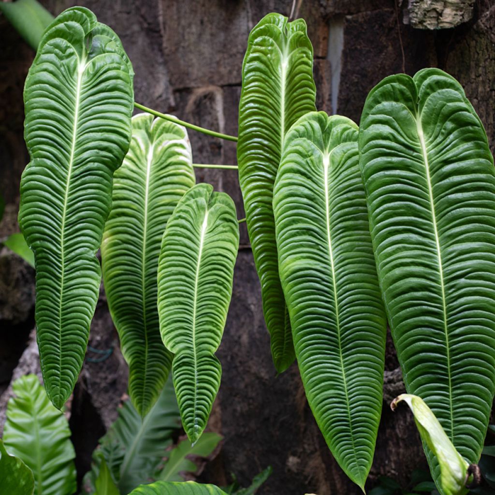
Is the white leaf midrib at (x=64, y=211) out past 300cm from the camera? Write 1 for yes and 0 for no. 0
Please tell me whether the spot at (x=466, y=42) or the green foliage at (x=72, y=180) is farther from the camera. the spot at (x=466, y=42)
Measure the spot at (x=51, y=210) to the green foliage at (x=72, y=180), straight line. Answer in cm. around 6cm
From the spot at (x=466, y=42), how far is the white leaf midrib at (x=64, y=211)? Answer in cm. around 92cm
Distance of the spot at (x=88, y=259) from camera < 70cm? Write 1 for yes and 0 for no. 0
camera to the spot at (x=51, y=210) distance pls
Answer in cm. around 125cm
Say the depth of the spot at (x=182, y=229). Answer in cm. around 136cm
